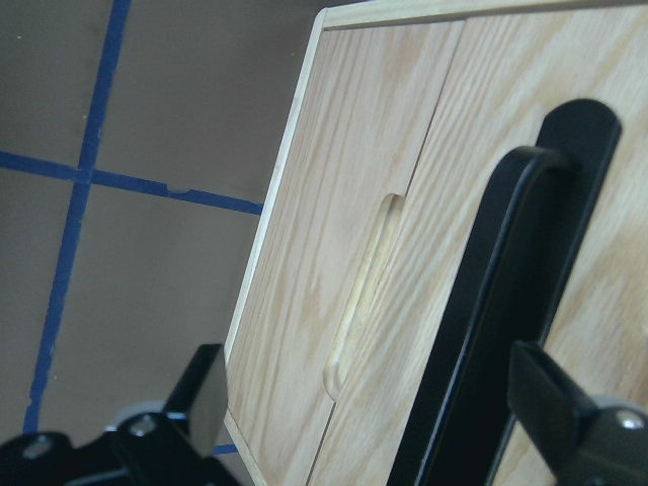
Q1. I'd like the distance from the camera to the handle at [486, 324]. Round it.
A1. Its depth is about 0.15 m.

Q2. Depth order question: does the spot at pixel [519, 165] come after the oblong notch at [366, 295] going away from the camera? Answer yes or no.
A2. no

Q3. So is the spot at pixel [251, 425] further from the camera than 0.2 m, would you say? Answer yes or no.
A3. yes

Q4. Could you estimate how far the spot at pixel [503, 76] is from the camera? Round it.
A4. 0.19 m from the camera.

